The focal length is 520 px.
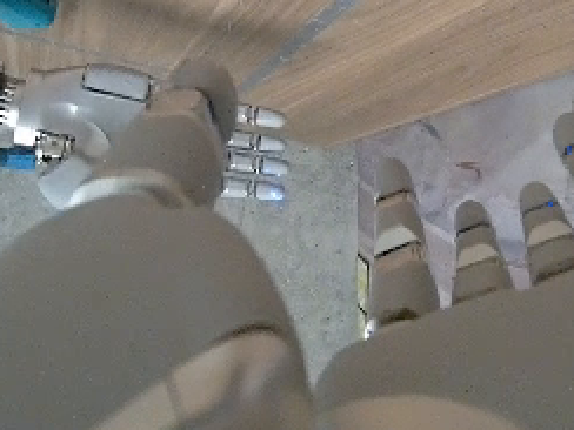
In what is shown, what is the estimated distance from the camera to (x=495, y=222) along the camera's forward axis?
1.893ft

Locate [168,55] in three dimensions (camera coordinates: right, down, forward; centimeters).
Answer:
(-15.4, -20.3, 75.1)

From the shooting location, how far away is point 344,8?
49.3 cm

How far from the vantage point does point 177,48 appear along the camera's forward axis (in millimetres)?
722

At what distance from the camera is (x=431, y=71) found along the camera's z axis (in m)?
0.608

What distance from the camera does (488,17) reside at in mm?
446

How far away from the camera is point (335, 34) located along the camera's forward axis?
1.842 feet

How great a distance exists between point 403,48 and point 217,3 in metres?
0.200

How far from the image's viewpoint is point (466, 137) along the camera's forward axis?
660 mm

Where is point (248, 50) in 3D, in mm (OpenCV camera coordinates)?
(-44, -193, 674)

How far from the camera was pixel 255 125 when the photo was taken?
47.2cm

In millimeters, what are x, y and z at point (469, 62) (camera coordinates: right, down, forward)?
(206, -159, 553)

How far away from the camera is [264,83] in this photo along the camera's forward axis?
0.793m
